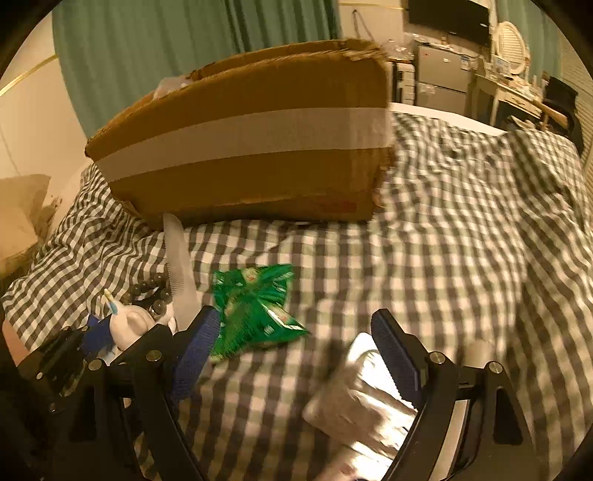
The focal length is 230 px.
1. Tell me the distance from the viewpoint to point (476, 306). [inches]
I'd say 5.3 in.
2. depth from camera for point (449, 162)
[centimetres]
Point (449, 162) sits about 23.9 cm away.
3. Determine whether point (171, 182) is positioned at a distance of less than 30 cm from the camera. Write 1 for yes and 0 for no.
1
